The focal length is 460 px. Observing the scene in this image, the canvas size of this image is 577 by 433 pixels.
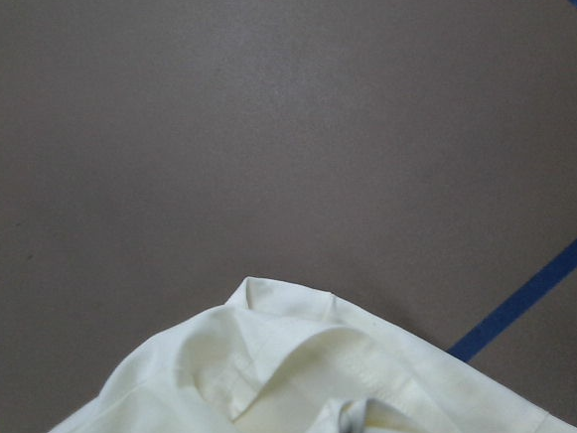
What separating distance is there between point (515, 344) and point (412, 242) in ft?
0.224

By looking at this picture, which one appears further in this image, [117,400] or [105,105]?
[105,105]

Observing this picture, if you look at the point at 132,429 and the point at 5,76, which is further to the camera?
the point at 5,76

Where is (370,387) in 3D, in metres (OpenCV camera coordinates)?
(0.038, 0.079, 0.210)

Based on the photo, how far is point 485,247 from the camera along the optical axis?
0.758 ft

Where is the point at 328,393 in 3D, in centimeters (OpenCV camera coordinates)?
(1.8, 8.2, 21.2)

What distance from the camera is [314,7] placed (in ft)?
0.886

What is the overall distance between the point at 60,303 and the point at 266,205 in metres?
0.127

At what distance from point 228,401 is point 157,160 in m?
0.137

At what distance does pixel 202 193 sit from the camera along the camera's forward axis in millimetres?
256

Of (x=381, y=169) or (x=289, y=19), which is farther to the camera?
(x=289, y=19)

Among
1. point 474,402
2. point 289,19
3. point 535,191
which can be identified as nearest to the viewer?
point 474,402

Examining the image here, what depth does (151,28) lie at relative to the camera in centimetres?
28.1

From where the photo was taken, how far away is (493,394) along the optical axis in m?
0.202

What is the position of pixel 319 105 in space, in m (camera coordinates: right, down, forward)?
(0.017, -0.062, 0.258)

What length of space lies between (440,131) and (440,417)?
14.2cm

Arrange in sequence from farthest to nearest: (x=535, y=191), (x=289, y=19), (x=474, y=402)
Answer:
(x=289, y=19)
(x=535, y=191)
(x=474, y=402)

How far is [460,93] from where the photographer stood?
0.817ft

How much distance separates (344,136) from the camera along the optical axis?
0.252 metres

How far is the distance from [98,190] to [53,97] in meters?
0.068

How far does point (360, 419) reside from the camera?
17.9 cm

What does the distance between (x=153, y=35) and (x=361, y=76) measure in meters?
0.129

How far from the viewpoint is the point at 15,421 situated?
0.800 feet
